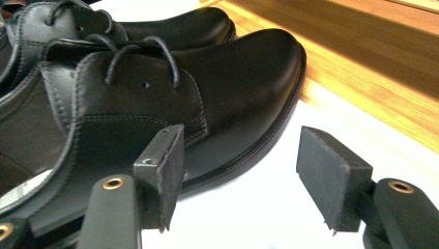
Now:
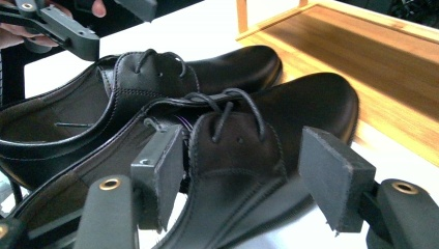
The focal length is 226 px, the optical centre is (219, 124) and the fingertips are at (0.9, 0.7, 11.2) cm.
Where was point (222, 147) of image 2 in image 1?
[119, 90]
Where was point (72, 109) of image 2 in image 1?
out of view
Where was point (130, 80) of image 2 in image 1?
[40, 32]
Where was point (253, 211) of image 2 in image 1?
[170, 165]
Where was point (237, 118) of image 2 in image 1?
[142, 62]
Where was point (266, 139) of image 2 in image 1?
[183, 88]
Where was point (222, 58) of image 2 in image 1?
[164, 20]
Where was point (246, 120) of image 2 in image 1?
[155, 65]
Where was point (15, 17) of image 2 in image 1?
out of view
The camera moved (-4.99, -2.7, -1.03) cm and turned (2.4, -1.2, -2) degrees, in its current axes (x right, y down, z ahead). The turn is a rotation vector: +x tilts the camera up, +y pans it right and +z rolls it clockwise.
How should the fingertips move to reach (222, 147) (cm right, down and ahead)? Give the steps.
Match in image 1: (119, 90)
Lens distortion: small
Corrected for the turn = (119, 90) rotated by (-2.4, 1.2, 2) degrees = (126, 97)
Parallax in x = 126 - 222 = -96 px
Pixels from centre = 126 - 219 = -93 px
Depth = (focal length · move right - pixels from centre · move ahead) / parallax = (226 · (-4.99) - (-93) · (-1.03)) / (-96) = (-1127.74 - 95.79) / (-96) = -1223.53 / (-96) = 12.7 cm
Right of the camera = (x - centre x) · depth / focal length = (222 - 219) · 12.7 / 226 = 0.2 cm
Down from the camera = (y - centre y) · depth / focal length = (147 - 124) · 12.7 / 226 = 1.3 cm
Offset = (right, down, depth) - fingertips = (0.2, 1.3, 12.7) - (0.9, 0.7, 11.2) = (-0.7, 0.6, 1.5) cm
Between the fingers? maybe
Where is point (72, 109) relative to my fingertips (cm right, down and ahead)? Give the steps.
Match in image 1: out of view, so can't triangulate
Estimated depth ≈ 18.5 cm
Right of the camera = (x - centre x) · depth / focal length = (72 - 219) · 18.5 / 226 = -12.0 cm
Down from the camera = (y - centre y) · depth / focal length = (109 - 124) · 18.5 / 226 = -1.2 cm
Offset = (right, down, depth) - fingertips = (-12.0, -1.2, 18.5) - (0.9, 0.7, 11.2) = (-12.9, -1.9, 7.3) cm
Between the fingers? no
